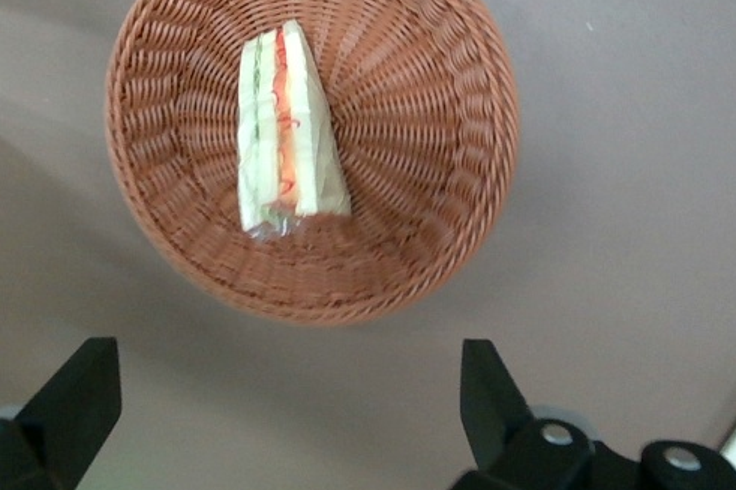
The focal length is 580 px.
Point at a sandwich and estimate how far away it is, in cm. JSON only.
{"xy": [288, 138], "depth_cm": 36.0}
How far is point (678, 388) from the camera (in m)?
0.465
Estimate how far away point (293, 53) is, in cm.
39.2
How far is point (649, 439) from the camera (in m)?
0.480
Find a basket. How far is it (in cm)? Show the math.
Pixel: (433, 95)
Opposite edges: (105, 116), (517, 116)
Span in pixels = 517 - 105 = 412 px
Real span ~ 29.0 cm
Depth = focal length * real span / span in pixels = 580 * 29.0 / 412 = 40.8 cm
